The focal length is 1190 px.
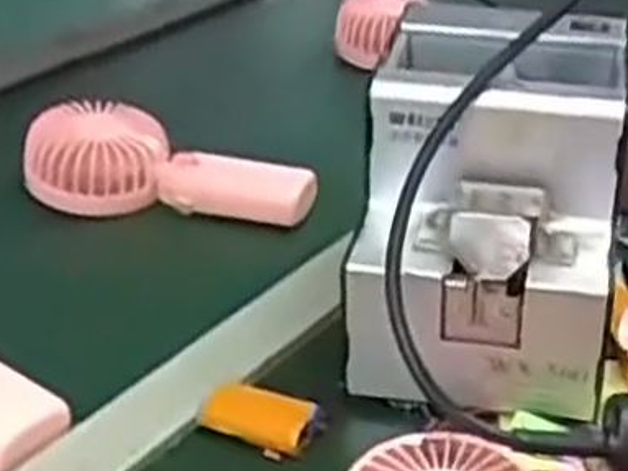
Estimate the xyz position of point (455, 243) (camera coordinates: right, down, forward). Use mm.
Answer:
(66, 4, 554)

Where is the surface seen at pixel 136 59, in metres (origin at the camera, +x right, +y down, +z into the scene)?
(-0.134, -0.135, 0.943)

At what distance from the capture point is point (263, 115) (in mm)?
948

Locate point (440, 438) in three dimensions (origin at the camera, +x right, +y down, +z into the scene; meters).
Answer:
(0.058, 0.094, 0.548)

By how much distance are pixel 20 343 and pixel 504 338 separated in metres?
0.510

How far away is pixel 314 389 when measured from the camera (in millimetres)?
582

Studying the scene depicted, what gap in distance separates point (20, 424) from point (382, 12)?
47.9cm

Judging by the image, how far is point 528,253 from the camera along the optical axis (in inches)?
21.31

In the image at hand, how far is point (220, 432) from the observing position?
0.569 m

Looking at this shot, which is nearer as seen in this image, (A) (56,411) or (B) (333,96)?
(A) (56,411)

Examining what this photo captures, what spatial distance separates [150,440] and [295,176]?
0.763 feet

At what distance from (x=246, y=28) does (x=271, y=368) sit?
42.8 cm

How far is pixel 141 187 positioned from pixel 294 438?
0.852ft

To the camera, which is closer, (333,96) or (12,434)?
(12,434)

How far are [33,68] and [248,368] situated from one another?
436 mm

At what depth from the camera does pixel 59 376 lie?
962 mm

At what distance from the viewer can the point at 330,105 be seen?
947 millimetres

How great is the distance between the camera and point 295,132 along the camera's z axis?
3.120ft

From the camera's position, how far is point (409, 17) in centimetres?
63.1

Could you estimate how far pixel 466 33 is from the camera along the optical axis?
618 millimetres
